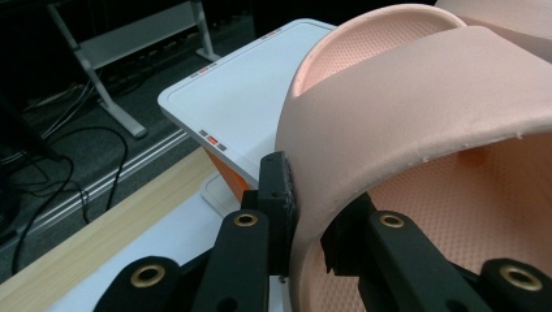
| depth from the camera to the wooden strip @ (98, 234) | 408 millimeters |
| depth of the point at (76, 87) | 1876 millimeters |
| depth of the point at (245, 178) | 223 millimeters |
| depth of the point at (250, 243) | 64 millimeters |
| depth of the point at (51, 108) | 1747 millimeters |
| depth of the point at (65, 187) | 1327 millimeters |
